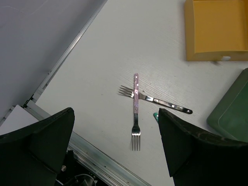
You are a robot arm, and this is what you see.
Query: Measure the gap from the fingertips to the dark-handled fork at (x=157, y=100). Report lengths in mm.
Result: 301 mm.
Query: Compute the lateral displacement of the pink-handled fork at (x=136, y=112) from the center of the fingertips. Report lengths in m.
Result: 0.048 m to the right, roughly.
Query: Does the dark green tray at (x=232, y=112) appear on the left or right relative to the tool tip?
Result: right
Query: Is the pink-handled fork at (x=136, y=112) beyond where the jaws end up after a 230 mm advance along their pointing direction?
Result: no
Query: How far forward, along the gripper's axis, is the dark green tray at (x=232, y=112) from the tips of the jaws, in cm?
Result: Roughly 14.9 cm ahead of the tips.
